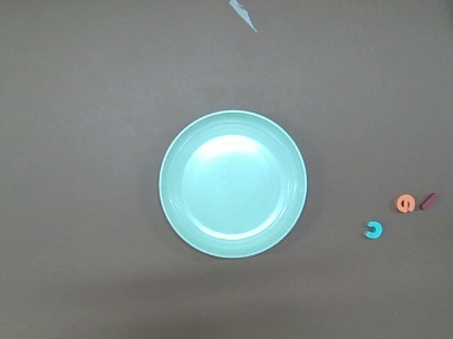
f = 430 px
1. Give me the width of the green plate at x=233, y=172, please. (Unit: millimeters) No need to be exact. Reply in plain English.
Probably around 197 millimeters.
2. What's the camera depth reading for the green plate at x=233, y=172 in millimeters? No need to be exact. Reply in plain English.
Its depth is about 593 millimeters.
